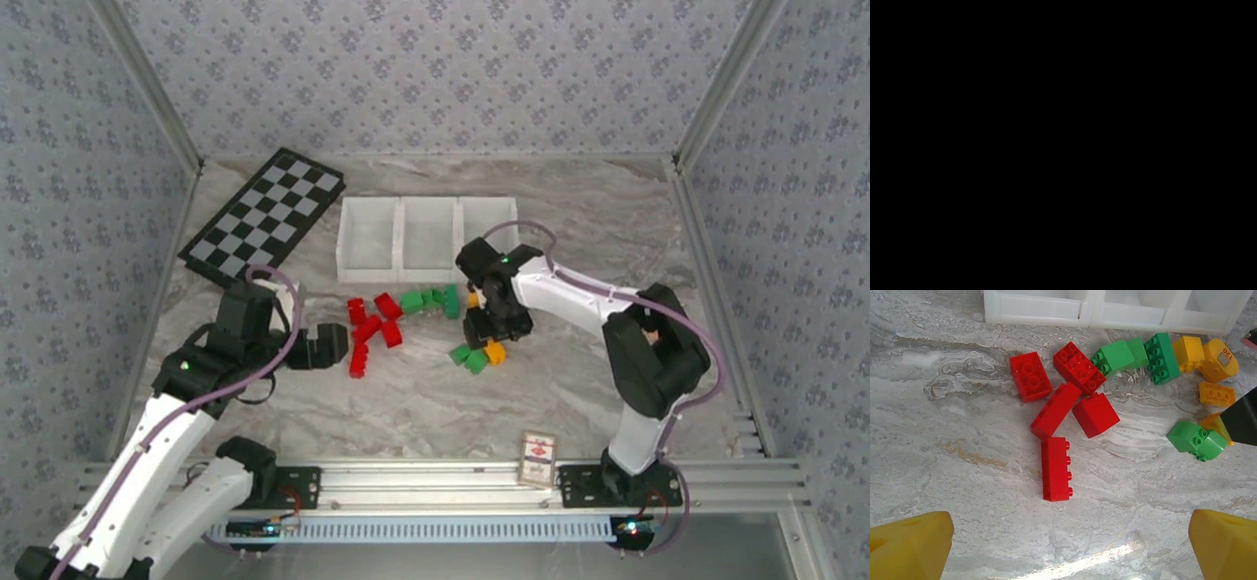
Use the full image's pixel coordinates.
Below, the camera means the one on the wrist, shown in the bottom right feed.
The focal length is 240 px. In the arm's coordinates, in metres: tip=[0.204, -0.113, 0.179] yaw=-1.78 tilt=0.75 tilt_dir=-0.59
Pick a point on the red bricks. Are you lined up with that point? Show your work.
Red bricks: pixel (1054, 467)
Spot straight below the gripper: (1017, 505)
Error right in the image ≈ 0.032 m
Error up in the image ≈ 0.037 m
Image right, in the arm's axes = (cos(yaw), sin(yaw)) = (cos(-1.78), sin(-1.78)) = (-0.208, -0.978)
Image up, in the arm's axes = (-sin(yaw), cos(yaw)) = (0.978, -0.208)
Move = error right × image right + error up × image up = 0.032 × (-0.208, -0.978) + 0.037 × (0.978, -0.208) = (0.030, -0.039) m
New position = tip + move = (0.204, -0.113) + (0.030, -0.039) = (0.234, -0.152) m
Length of the move = √(0.030² + (-0.039)²) = 0.049 m
Lined up (within 0.02 m)? 0.049 ≥ 0.02, so no
